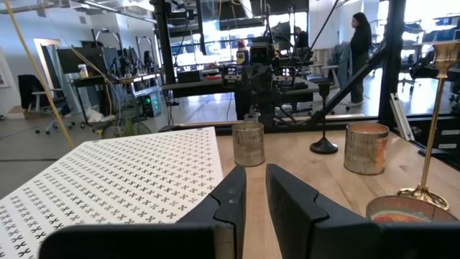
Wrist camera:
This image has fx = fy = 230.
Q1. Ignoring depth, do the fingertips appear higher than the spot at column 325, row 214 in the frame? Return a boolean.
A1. True

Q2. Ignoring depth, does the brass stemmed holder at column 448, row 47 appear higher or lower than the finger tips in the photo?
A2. Higher

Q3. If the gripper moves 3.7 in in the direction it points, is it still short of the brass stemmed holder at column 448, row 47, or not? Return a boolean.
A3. True

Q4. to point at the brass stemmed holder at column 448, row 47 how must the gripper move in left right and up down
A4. Right: 10.4 in; up: 2.2 in

